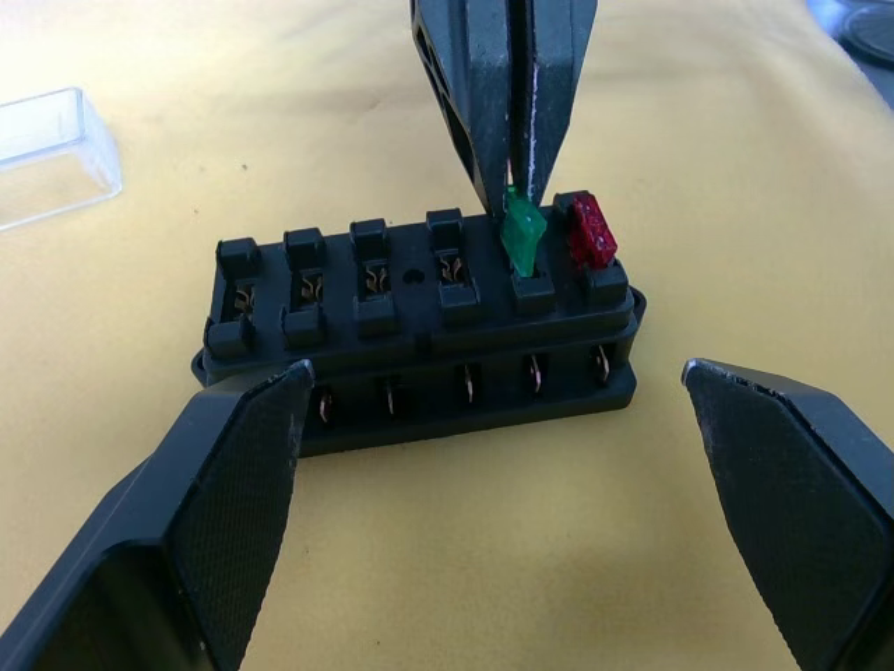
**Question:** Which of the image's two halves, left or right, should you print if you want the seated red fuse at pixel column 587, row 231 in the print?
**Answer:** right

**Question:** Which half of the photo, left or right, would you crop off to get rid of the seated red fuse at pixel column 587, row 231?
**Answer:** right

